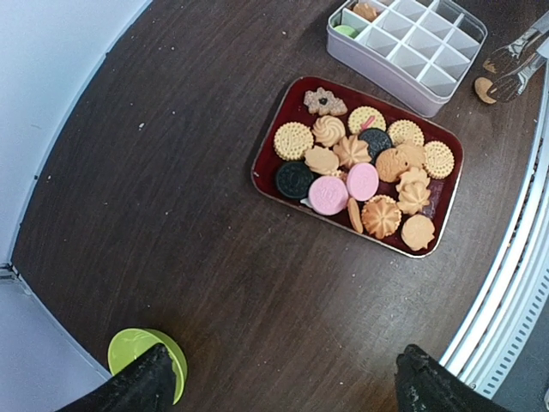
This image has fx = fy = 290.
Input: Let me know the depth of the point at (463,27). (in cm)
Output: I'd estimate 30.5cm.
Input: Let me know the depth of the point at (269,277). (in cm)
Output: I'd estimate 34.3cm.
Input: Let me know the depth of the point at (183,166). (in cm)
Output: I'd estimate 36.7cm.
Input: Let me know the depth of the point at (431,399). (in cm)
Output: I'd estimate 6.4cm.
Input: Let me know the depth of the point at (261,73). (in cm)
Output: I'd estimate 36.8cm.
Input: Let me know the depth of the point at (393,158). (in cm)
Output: I'd estimate 31.0cm.
